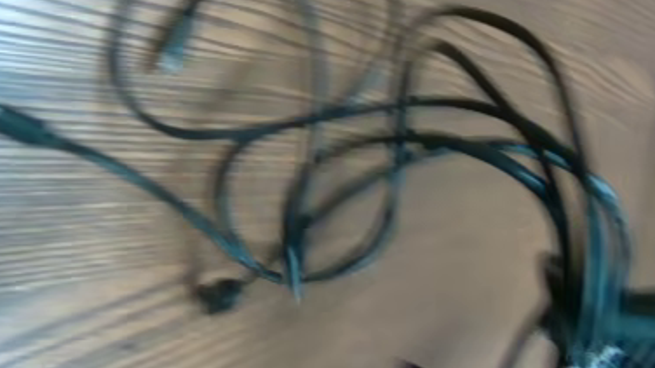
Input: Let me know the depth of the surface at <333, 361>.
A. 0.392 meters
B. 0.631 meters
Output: A. 0.392 meters
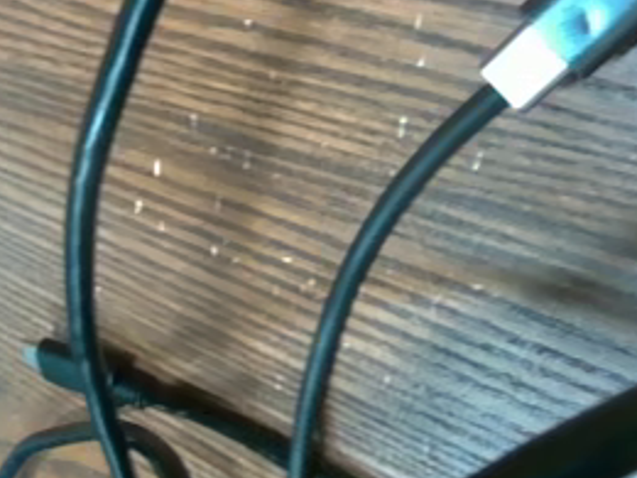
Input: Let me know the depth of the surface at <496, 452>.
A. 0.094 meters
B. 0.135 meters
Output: B. 0.135 meters
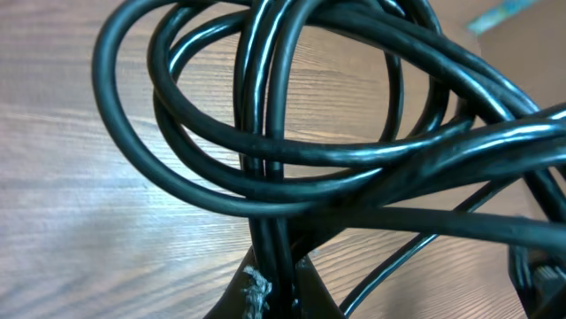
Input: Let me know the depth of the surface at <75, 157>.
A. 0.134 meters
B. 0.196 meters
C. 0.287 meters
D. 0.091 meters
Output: C. 0.287 meters
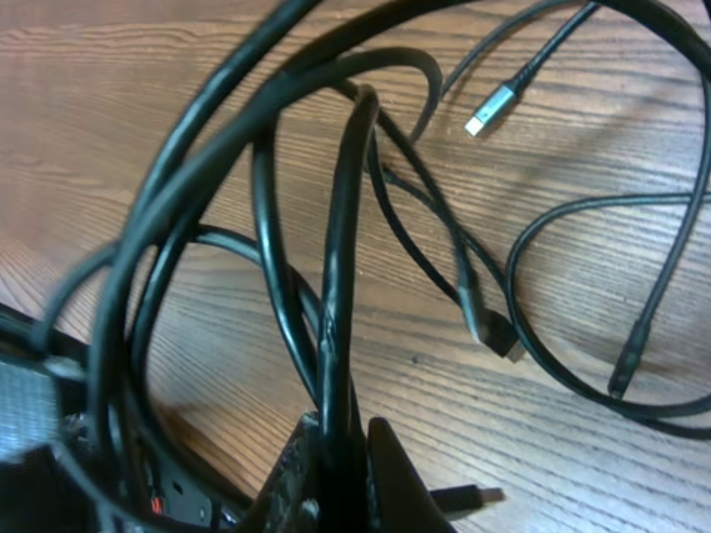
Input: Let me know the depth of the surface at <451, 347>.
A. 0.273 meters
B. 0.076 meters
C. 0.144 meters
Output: A. 0.273 meters
